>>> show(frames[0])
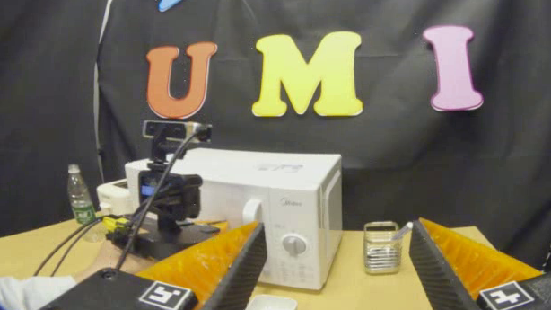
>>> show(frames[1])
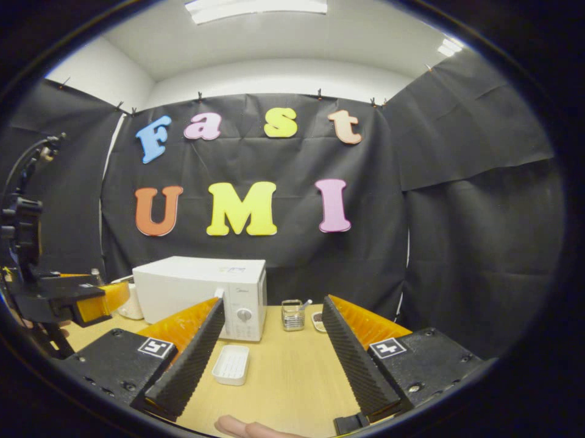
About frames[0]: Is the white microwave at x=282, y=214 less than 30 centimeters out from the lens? No
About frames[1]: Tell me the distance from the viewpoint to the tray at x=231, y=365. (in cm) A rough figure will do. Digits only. 33
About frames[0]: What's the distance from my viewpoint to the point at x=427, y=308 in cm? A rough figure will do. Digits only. 39
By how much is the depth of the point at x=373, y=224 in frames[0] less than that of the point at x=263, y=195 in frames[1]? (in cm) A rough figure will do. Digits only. 27
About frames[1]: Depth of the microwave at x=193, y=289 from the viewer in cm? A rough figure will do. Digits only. 48
